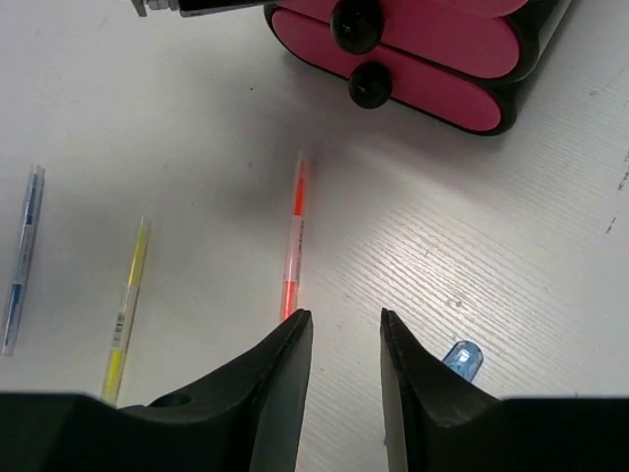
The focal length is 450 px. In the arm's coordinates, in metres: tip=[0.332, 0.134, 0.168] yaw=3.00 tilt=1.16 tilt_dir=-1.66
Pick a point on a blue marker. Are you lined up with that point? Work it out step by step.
Blue marker: at (462, 358)
Spot straight below the gripper: (385, 358)
Gap right in the picture ~ 0.049 m
Gap up in the picture ~ -0.002 m
Picture right, in the arm's axes = (cos(yaw), sin(yaw)) = (cos(3.00), sin(3.00)) = (-0.990, 0.141)
Picture up, in the arm's axes = (-sin(yaw), cos(yaw)) = (-0.141, -0.990)
Move = gap right * picture right + gap up * picture up = 0.049 * (-0.990, 0.141) + (-0.002) * (-0.141, -0.990) = (-0.048, 0.009) m
New position = tip + move = (0.332, 0.134) + (-0.048, 0.009) = (0.284, 0.143) m
Distance to move = sqrt((-0.048)**2 + 0.009**2) = 0.049 m
Lined up (within 0.02 m)? 0.049 >= 0.02, so no
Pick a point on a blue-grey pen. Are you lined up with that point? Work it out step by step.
Blue-grey pen: at (19, 261)
Spot straight below the gripper: (385, 358)
Gap right in the picture ~ -0.291 m
Gap up in the picture ~ 0.076 m
Picture right, in the arm's axes = (cos(yaw), sin(yaw)) = (cos(3.00), sin(3.00)) = (-0.990, 0.141)
Picture up, in the arm's axes = (-sin(yaw), cos(yaw)) = (-0.141, -0.990)
Move = gap right * picture right + gap up * picture up = -0.291 * (-0.990, 0.141) + 0.076 * (-0.141, -0.990) = (0.277, -0.116) m
New position = tip + move = (0.332, 0.134) + (0.277, -0.116) = (0.609, 0.018) m
Distance to move = sqrt(0.277**2 + (-0.116)**2) = 0.300 m
Lined up (within 0.02 m)? 0.300 >= 0.02, so no
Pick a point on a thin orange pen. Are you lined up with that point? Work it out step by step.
Thin orange pen: at (294, 248)
Spot straight below the gripper: (385, 358)
Gap right in the picture ~ -0.064 m
Gap up in the picture ~ 0.077 m
Picture right, in the arm's axes = (cos(yaw), sin(yaw)) = (cos(3.00), sin(3.00)) = (-0.990, 0.141)
Picture up, in the arm's axes = (-sin(yaw), cos(yaw)) = (-0.141, -0.990)
Move = gap right * picture right + gap up * picture up = -0.064 * (-0.990, 0.141) + 0.077 * (-0.141, -0.990) = (0.053, -0.085) m
New position = tip + move = (0.332, 0.134) + (0.053, -0.085) = (0.385, 0.049) m
Distance to move = sqrt(0.053**2 + (-0.085)**2) = 0.100 m
Lined up (within 0.02 m)? 0.100 >= 0.02, so no
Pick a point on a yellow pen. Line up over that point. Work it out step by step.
Yellow pen: at (125, 312)
Spot straight below the gripper: (385, 358)
Gap right in the picture ~ -0.189 m
Gap up in the picture ~ 0.033 m
Picture right, in the arm's axes = (cos(yaw), sin(yaw)) = (cos(3.00), sin(3.00)) = (-0.990, 0.141)
Picture up, in the arm's axes = (-sin(yaw), cos(yaw)) = (-0.141, -0.990)
Move = gap right * picture right + gap up * picture up = -0.189 * (-0.990, 0.141) + 0.033 * (-0.141, -0.990) = (0.182, -0.059) m
New position = tip + move = (0.332, 0.134) + (0.182, -0.059) = (0.514, 0.075) m
Distance to move = sqrt(0.182**2 + (-0.059)**2) = 0.191 m
Lined up to begin with (within 0.02 m)? 0.191 >= 0.02, so no
